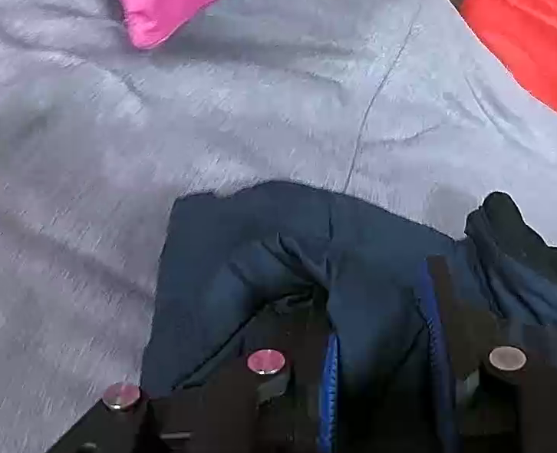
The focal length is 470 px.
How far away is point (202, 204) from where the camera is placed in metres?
0.233

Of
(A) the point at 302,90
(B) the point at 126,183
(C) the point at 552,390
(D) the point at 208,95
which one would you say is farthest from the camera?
(A) the point at 302,90

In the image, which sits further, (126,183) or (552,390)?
(126,183)

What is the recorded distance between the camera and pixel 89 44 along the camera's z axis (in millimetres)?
288

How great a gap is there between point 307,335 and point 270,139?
0.791 feet

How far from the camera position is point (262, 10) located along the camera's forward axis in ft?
1.248

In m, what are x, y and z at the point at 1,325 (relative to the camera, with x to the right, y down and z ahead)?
(-0.125, 0.047, 0.181)

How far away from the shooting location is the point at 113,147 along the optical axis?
0.843 ft

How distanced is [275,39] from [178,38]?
3.73 inches

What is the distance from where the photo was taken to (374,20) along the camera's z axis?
40.6 cm

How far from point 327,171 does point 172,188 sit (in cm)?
12.2

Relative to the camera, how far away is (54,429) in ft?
0.553

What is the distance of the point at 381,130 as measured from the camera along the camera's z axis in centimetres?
39.9

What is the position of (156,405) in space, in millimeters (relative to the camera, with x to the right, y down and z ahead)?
(-24, 34, 83)

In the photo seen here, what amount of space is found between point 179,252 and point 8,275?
0.279 ft

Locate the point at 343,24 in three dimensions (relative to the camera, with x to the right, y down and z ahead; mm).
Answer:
(55, -182, 397)

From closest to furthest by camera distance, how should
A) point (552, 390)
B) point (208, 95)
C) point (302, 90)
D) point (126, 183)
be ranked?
point (552, 390), point (126, 183), point (208, 95), point (302, 90)

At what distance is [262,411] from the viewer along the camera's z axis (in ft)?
0.258

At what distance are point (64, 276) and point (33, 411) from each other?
6.7cm

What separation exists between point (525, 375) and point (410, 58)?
40.6cm

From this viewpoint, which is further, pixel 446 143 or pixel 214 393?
pixel 446 143

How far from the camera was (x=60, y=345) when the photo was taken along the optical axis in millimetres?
190
